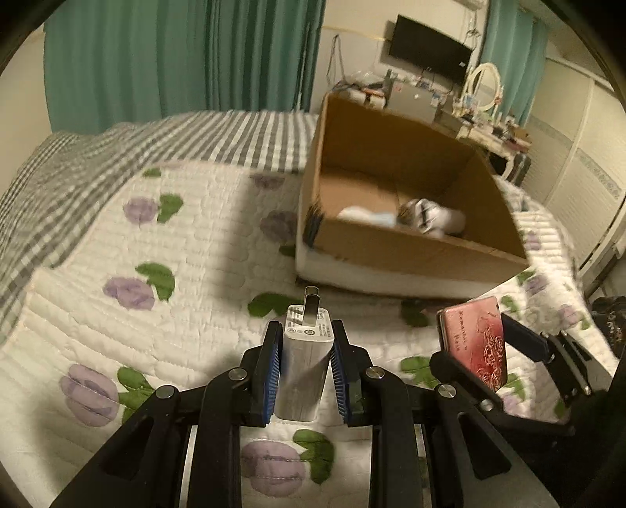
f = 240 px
What's the as-the-crow-flies distance from the white quilt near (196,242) to the pink case near (479,344)?
(a) 30.7 inches
(b) 9.8 inches
(c) 17.4 inches
(b)
What distance is the white quilt from the camera at?
(a) 18.4 inches
(b) 1.9 inches
(c) 4.0 inches
(d) 8.6 inches
(d)
How wide should I open the fingers to get around the white charger plug?
0.8 inches
Is the white charger plug nearer the camera than the cardboard box, or is it the reverse?
(a) the cardboard box
(b) the white charger plug
(b)
Find the depth of the pink case.
(a) 4.6 inches
(b) 16.7 inches
(c) 8.7 inches
(a)
